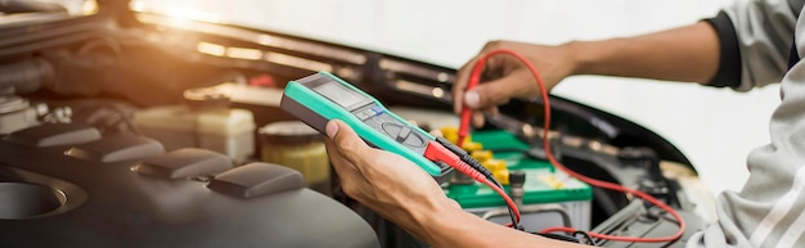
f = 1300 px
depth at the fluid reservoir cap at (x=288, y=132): 1.68 m
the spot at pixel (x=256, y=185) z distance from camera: 1.43 m
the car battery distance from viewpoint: 1.58 m
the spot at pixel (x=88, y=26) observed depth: 1.90 m
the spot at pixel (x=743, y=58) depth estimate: 1.81 m
